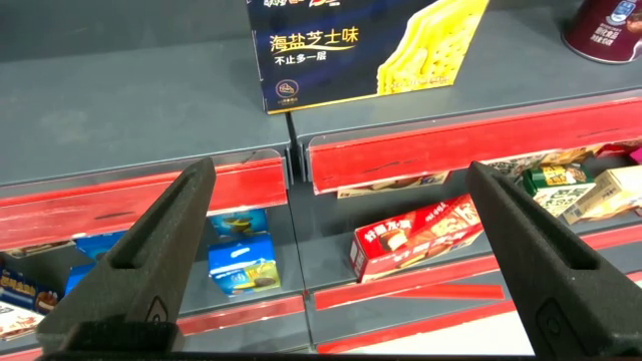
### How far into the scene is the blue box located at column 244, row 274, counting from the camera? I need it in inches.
19.7

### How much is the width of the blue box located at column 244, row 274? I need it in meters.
0.094

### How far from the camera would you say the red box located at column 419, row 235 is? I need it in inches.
20.7

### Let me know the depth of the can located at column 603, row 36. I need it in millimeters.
281

